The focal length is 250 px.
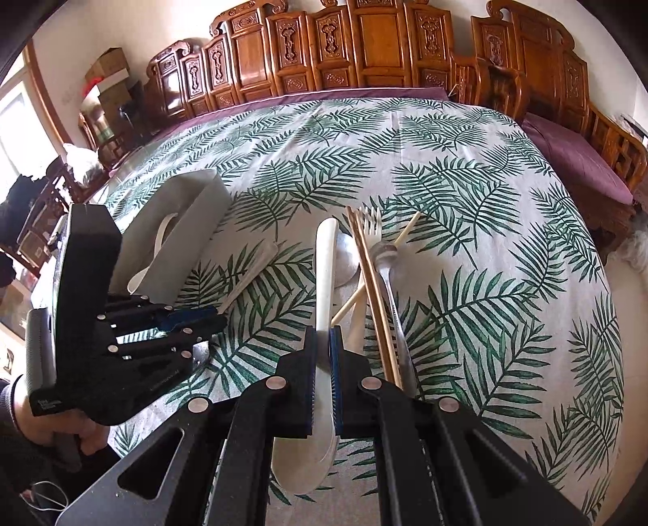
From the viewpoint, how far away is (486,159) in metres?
0.30

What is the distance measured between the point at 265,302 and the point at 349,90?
1.14 meters

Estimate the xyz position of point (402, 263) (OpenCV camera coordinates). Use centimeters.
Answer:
(7.3, -0.9, 22.2)

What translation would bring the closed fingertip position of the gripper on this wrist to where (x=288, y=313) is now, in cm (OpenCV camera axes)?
(-3.1, -0.1, 8.4)

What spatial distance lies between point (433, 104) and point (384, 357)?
1.881 feet

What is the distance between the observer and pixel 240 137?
487 mm

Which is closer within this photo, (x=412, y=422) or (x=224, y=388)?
(x=412, y=422)

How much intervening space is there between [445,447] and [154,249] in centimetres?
39.3

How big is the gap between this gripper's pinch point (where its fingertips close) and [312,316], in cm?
7.9

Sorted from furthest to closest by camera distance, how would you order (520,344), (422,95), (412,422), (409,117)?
(422,95) > (409,117) > (520,344) > (412,422)

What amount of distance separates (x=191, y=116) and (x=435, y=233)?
71.46 inches

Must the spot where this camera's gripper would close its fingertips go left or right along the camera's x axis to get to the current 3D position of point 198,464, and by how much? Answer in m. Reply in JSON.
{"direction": "left", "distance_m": 0.035}

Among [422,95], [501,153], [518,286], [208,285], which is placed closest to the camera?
[518,286]

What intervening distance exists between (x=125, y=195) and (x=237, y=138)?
1.118 feet

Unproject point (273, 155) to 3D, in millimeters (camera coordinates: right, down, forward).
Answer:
(-84, -201, 388)

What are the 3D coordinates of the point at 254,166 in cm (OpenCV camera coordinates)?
(-11.2, -17.7, 37.8)

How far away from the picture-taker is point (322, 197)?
0.30 m

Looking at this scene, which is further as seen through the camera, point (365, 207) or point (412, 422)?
point (365, 207)

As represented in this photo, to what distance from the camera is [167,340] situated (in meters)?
0.14

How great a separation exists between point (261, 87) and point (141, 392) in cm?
150.4

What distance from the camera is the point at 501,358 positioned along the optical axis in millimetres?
153

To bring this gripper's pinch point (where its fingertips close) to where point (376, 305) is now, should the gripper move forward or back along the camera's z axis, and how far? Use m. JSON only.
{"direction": "forward", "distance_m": 0.059}

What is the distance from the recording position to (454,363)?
162 mm

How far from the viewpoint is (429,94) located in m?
0.79

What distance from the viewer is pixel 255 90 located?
1.10 meters

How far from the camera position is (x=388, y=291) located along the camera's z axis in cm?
20.6

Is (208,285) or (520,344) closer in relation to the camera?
(520,344)
